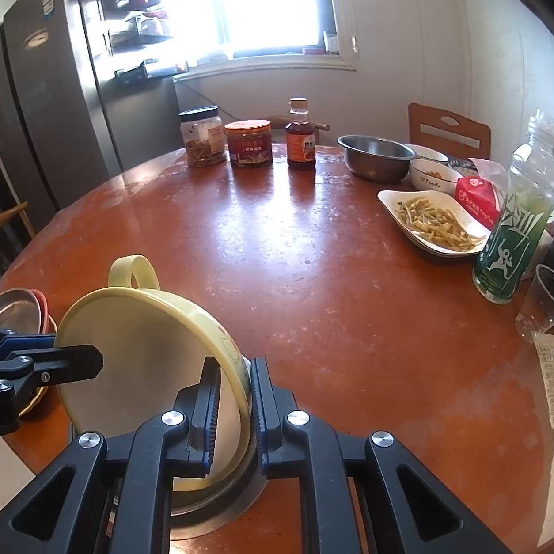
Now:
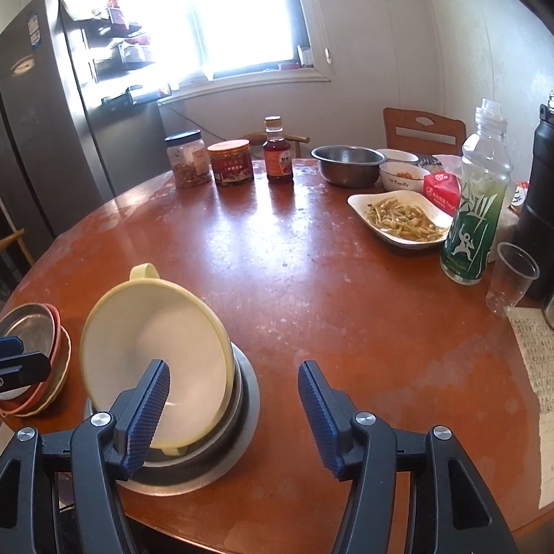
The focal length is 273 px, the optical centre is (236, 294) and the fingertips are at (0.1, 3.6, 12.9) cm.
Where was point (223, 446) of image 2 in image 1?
[241, 483]
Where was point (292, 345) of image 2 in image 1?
[313, 360]
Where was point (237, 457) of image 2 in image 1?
[254, 497]
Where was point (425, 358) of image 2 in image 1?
[454, 383]
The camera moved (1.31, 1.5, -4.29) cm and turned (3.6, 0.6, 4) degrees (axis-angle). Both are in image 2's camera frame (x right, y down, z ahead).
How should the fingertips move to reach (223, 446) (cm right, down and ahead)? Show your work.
Same point in image 1: (241, 483)
Lens distortion: too large to triangulate
Estimated depth ≈ 15.3 cm
Right of the camera ≈ -0.8 cm
Down from the camera ≈ 9.6 cm
From the fingertips = (right, down, depth) − fingertips = (-0.8, 9.6, 15.3) − (0.1, 3.6, 12.9) = (-0.9, 6.0, 2.4) cm
Between the fingers? no
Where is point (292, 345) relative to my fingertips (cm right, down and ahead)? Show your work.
Same point in image 1: (313, 360)
Lens distortion: small
With the camera's turn undone = (313, 360) rotated by (-3.6, -0.6, -4) degrees = (316, 373)
Shift in y = 373 − 345 = 28 px
Pixels from centre = 373 − 294 = 79 px
Depth = (focal length × move down − pixels from centre × move ahead) ÷ shift = (273 × 1.5 − 79 × (-4.29)) ÷ 28 = (409.5 − (-338.91)) ÷ 28 = 748.41 ÷ 28 = 26.7 cm
Right of the camera ≈ 5.7 cm
Down from the camera ≈ 5.2 cm
From the fingertips = (right, down, depth) − fingertips = (5.7, 5.2, 26.7) − (0.1, 3.6, 12.9) = (5.6, 1.6, 13.8) cm
Between the fingers? no
